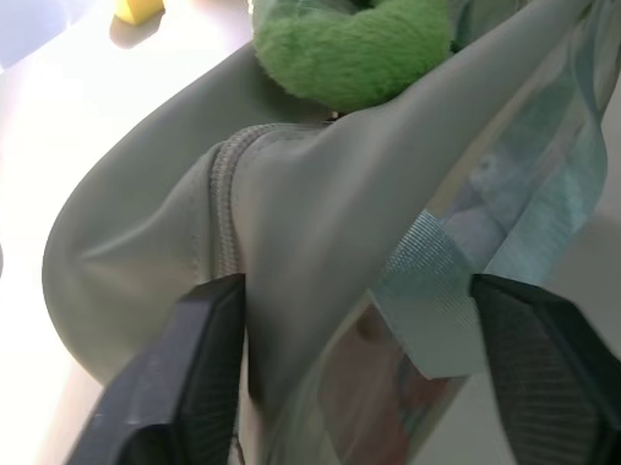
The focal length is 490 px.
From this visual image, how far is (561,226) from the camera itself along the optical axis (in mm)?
212

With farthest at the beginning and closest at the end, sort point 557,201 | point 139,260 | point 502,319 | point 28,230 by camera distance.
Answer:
point 28,230
point 557,201
point 139,260
point 502,319

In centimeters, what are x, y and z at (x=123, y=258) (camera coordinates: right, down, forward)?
(-4.4, 0.6, 11.4)

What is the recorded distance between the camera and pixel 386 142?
0.093m

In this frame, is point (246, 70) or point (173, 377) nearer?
point (173, 377)

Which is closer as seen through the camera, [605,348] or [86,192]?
[605,348]

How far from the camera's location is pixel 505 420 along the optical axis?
0.087 meters

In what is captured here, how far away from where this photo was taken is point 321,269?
0.087 metres

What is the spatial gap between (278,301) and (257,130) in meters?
0.044

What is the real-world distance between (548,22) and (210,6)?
493 millimetres

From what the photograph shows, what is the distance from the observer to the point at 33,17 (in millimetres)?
706

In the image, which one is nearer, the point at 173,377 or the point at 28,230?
the point at 173,377

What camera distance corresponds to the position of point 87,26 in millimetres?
550

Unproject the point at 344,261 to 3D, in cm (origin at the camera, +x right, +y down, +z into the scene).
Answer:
(0.6, 0.5, 8.5)

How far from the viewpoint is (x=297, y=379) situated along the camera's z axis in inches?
3.46

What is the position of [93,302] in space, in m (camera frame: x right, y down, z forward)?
(-0.054, 0.018, 0.121)

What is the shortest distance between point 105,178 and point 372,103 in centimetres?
7.0

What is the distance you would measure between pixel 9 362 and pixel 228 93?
8.79 inches

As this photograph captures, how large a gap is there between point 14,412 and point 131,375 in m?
0.228

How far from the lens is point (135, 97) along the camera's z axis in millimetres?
432

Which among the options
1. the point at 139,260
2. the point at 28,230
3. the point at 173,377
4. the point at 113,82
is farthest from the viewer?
the point at 113,82

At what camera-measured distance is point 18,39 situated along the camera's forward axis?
69.7cm

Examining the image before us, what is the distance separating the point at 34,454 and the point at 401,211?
9.03 inches
